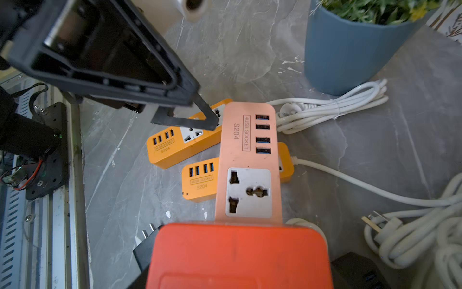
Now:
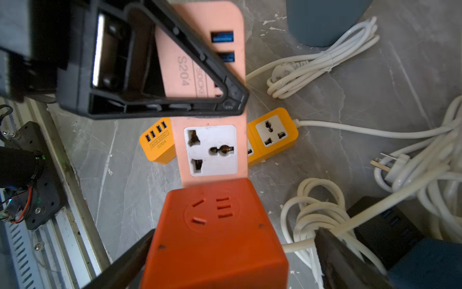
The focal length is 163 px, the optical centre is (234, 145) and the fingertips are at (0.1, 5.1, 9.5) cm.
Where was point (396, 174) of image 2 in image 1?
[385, 236]
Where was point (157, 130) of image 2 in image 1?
[165, 136]
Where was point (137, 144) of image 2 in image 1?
[144, 144]
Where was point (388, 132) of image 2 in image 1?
[385, 191]
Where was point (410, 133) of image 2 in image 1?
[407, 198]
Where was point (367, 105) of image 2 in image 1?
[367, 159]
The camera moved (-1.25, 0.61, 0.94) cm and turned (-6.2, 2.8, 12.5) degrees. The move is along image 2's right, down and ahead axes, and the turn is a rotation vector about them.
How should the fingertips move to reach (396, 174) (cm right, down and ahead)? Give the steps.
Match in image 1: (385, 236)
Lens distortion: small
Corrected for the turn = (385, 236) rotated by (6.2, -2.8, -12.5) degrees = (378, 181)
Shift in x = 378 − 396 = -18 px
Pixels from centre = 378 − 234 = 144 px
Depth = (focal length × move right − pixels from centre × move ahead) ÷ shift = (163 × (-1.25) − 144 × 0.94) ÷ (-18) = (-203.75 − 135.36) ÷ (-18) = -339.11 ÷ (-18) = 18.8 cm
Right of the camera = (x − centre x) × depth ÷ focal length = (396 − 234) × 18.8 ÷ 163 = 18.7 cm
Down from the camera = (y − centre y) × depth ÷ focal length = (174 − 145) × 18.8 ÷ 163 = 3.3 cm
From the fingertips = (right, down, depth) − fingertips = (18.7, 3.3, 18.8) − (0.1, 5.1, 9.5) = (18.6, -1.8, 9.3) cm
If I closed now, would that point be between the fingertips? no
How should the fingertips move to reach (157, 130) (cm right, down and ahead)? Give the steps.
Match in image 1: (165, 136)
Lens distortion: small
Corrected for the turn = (165, 136) rotated by (6.2, -2.8, -12.5) degrees = (153, 134)
Shift in x = 153 − 157 = -4 px, too small to triangulate
Estimated depth ≈ 24.5 cm
Right of the camera ≈ -11.7 cm
Down from the camera ≈ -2.0 cm
From the fingertips = (right, down, depth) − fingertips = (-11.7, -2.0, 24.5) − (0.1, 5.1, 9.5) = (-11.8, -7.1, 15.0) cm
If I closed now, would that point be between the fingertips? no
